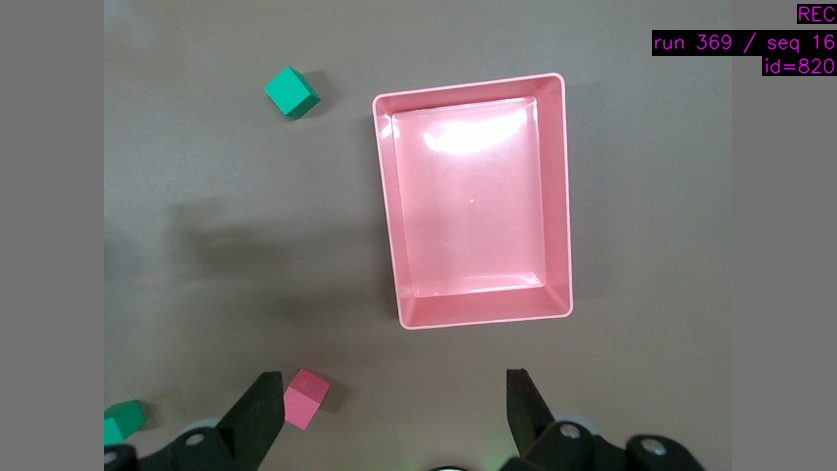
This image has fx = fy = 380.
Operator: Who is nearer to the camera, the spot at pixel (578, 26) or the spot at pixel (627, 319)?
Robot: The spot at pixel (578, 26) sits closer.
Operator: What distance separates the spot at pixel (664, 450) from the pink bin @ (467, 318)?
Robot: It's about 45.9 cm.
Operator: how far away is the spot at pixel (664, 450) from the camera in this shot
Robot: Its depth is about 9.2 cm.
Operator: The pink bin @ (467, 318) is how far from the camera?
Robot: Its depth is about 54.6 cm.
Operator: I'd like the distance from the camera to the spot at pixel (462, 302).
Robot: Roughly 59.8 cm from the viewpoint.
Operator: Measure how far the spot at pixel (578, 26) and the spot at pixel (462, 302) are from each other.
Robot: About 44.0 cm, straight-line.
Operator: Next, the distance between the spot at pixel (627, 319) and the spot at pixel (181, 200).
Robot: Just about 76.5 cm.
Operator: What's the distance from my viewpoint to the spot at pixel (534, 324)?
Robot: That's 63.3 cm.
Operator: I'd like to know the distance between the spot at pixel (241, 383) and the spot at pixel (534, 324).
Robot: Around 53.4 cm.
